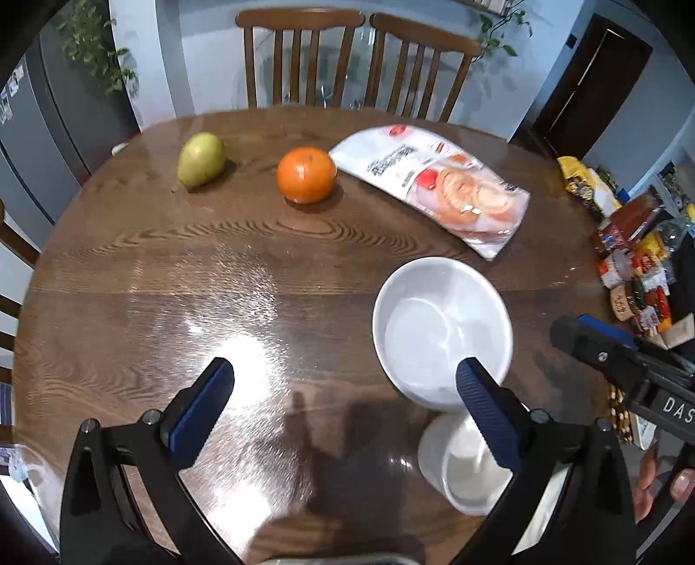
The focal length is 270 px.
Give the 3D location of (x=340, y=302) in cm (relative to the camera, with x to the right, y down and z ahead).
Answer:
(-0.7, 1.6, 22.9)

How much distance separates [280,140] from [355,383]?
31.1 centimetres

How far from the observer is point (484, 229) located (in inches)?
9.16

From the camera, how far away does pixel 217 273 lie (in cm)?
22.4

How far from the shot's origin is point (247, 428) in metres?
0.173

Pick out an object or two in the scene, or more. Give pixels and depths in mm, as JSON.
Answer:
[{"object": "wooden counter", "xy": [130, 269], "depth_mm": 210}]

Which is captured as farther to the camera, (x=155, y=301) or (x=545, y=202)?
(x=545, y=202)

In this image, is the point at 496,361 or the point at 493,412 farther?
the point at 496,361

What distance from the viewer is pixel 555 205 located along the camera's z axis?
1.184 feet

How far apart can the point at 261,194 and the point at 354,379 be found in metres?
0.211

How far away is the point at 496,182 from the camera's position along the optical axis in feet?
0.846

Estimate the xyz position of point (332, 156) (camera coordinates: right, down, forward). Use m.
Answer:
(-0.020, -0.151, 0.290)

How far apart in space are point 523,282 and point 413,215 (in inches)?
6.17

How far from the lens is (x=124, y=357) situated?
17.3cm

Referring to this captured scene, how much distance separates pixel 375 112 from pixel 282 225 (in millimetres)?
277

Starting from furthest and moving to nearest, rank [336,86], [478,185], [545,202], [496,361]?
1. [336,86]
2. [545,202]
3. [478,185]
4. [496,361]

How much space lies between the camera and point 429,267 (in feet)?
0.656

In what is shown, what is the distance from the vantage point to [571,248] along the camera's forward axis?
31.9 centimetres
